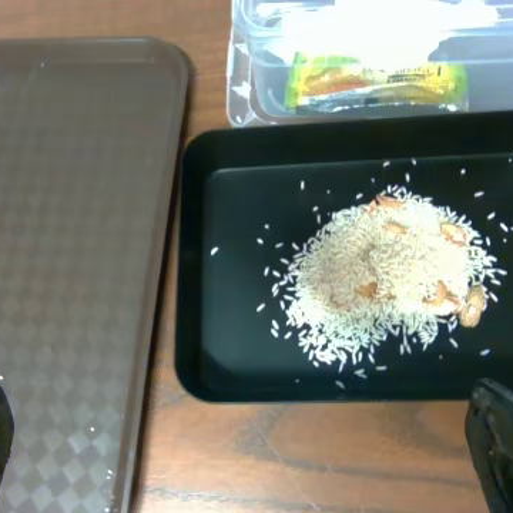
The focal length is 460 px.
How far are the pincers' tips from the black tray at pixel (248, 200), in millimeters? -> 267
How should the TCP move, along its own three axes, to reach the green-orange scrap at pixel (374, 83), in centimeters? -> right by 10.4, up by 4.5 and forward by 29.0
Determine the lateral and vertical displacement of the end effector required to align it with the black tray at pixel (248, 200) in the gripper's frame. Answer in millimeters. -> right by 13 and down by 37
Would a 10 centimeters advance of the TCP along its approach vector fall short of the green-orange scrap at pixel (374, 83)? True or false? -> True
